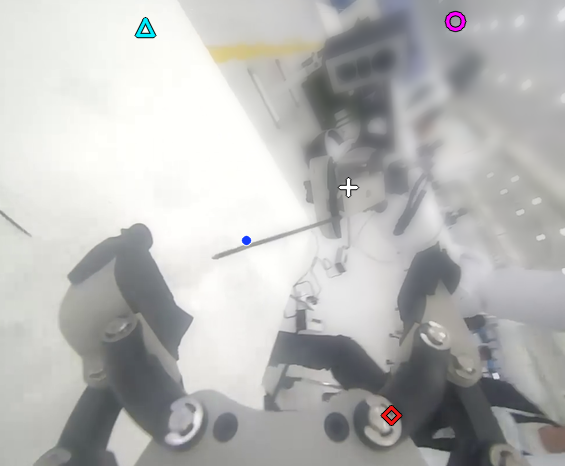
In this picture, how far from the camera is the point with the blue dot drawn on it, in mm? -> 470mm
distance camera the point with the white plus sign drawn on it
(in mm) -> 170mm
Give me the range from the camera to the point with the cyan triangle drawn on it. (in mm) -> 421mm
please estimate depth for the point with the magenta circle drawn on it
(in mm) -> 5309mm
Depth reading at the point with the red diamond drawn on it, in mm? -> 56mm
